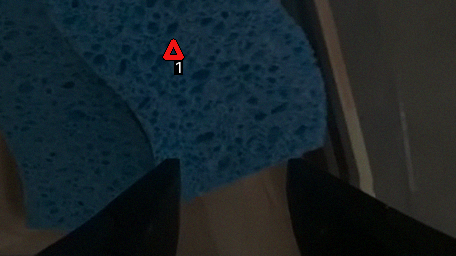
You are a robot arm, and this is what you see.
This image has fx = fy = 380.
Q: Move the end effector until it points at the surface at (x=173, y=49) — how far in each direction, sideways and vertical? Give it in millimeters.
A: Correction is 20 mm to the left and 30 mm up.
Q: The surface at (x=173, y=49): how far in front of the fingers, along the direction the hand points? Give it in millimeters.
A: 22 mm from the fingertips.
